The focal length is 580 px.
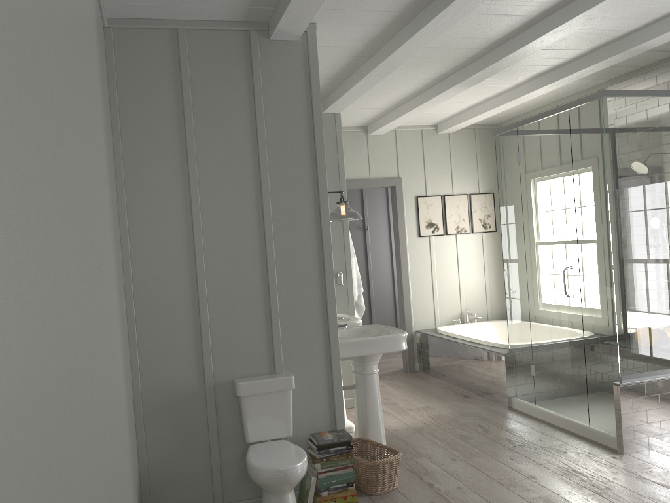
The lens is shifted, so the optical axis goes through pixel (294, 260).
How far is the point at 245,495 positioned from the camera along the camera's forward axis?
327 centimetres

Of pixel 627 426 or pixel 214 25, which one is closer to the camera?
pixel 214 25

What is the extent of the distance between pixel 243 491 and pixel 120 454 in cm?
160

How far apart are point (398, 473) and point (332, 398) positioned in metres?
0.78

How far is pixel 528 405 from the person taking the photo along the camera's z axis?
4711mm

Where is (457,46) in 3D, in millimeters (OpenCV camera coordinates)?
(1115, -1463, 3961)

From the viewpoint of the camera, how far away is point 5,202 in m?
0.58

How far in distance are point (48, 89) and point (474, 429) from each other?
423cm

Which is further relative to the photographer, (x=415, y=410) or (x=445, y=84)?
(x=415, y=410)

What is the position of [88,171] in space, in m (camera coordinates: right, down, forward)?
(-0.54, -0.23, 1.52)

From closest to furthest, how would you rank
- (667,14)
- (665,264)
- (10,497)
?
(10,497), (667,14), (665,264)

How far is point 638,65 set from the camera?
15.6 feet

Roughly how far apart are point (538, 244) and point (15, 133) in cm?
441

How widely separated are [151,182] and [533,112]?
4670 mm

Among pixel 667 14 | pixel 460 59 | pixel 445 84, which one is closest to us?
pixel 667 14

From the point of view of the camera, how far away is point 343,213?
3.44 metres

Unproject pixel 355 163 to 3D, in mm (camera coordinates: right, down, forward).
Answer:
(675, -1071, 6384)

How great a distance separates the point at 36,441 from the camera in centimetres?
64

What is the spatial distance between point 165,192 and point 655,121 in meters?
3.24

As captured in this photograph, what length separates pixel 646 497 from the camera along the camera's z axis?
3139mm

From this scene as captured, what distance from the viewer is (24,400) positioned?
597 millimetres

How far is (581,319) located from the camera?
408 centimetres
